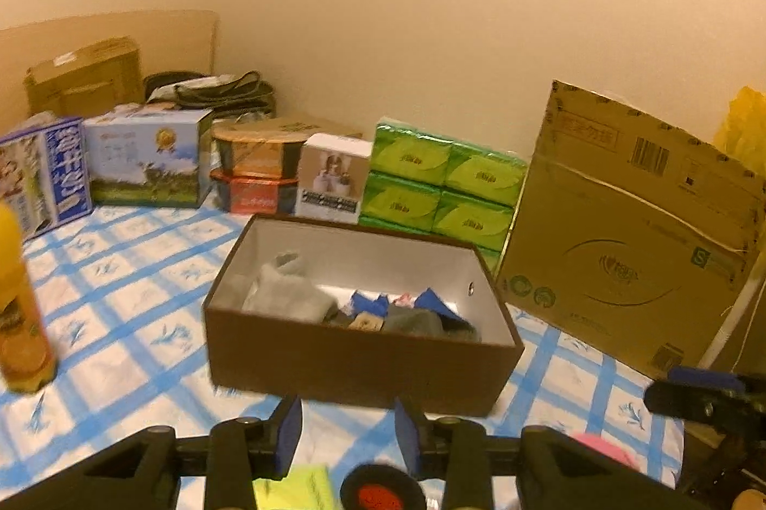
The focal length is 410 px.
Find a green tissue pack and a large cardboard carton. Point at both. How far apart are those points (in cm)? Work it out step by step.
Green tissue pack: at (392, 199), depth ≈ 68.7 cm
Large cardboard carton: at (636, 228), depth ≈ 49.6 cm
Offset in the image plane ≈ 36.8 cm
Depth offset = 68.7 − 49.6 = 19.1 cm
Distance = √(offset in the image plane² + depth offset²) = √(36.8² + 19.1²) = 41.5 cm
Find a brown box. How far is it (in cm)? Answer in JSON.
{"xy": [256, 353], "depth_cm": 41.7}
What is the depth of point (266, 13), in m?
1.316
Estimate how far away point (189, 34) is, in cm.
141.0
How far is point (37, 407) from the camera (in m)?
0.366
